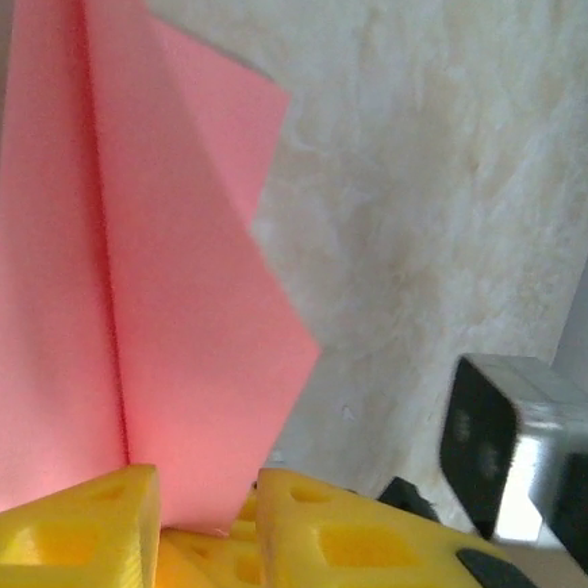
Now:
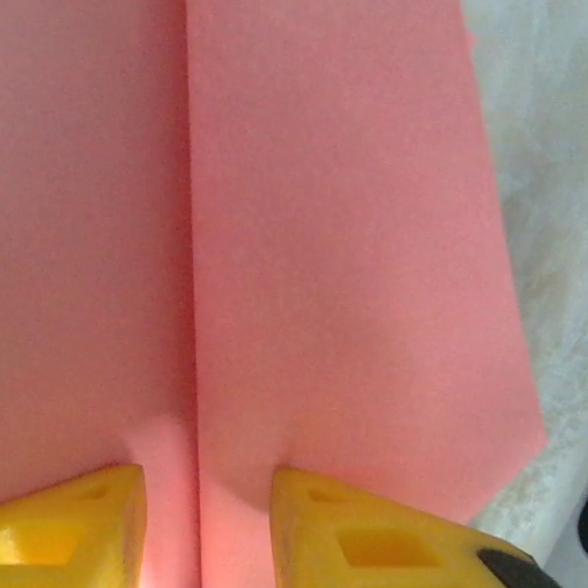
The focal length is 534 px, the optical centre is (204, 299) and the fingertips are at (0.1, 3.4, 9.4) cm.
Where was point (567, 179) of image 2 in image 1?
[413, 193]
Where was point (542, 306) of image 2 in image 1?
[416, 296]
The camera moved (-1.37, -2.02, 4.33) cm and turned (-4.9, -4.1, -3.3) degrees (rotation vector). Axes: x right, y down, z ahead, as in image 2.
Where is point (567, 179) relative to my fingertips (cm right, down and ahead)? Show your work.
In image 1: (413, 193)
Lens distortion: small
Without the rotation = (413, 193) rotated by (4.9, 4.1, 3.3) degrees = (471, 154)
Shift in x = 471 - 567 = -96 px
Pixels from centre = 471 - 204 = 267 px
Depth = (focal length * move right - pixels from centre * move ahead) / shift = (534 * (-1.37) - 267 * 4.33) / (-96) = (-731.58 - 1156.11) / (-96) = -1887.69 / (-96) = 19.7 cm
Right of the camera ≈ 13.6 cm
Down from the camera ≈ -4.5 cm
Offset = (right, down, depth) - fingertips = (13.6, -4.5, 19.7) - (0.1, 3.4, 9.4) = (13.5, -7.9, 10.3) cm
Between the fingers? no
